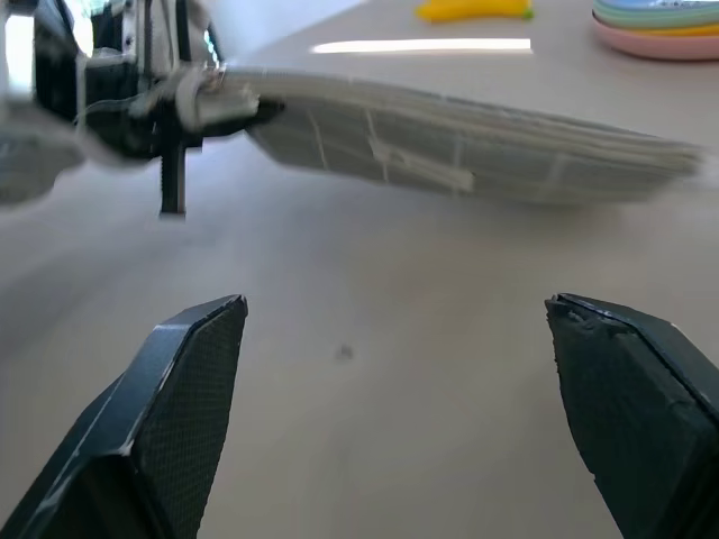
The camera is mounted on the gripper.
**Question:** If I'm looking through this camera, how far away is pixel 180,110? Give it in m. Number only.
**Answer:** 0.214

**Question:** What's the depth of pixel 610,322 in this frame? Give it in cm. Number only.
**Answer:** 7.5

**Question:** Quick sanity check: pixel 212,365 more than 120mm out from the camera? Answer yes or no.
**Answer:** no

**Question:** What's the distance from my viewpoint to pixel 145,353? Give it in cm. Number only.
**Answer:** 6.9

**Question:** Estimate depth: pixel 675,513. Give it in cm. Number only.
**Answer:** 6.0

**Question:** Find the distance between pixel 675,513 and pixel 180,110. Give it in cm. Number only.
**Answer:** 22.9

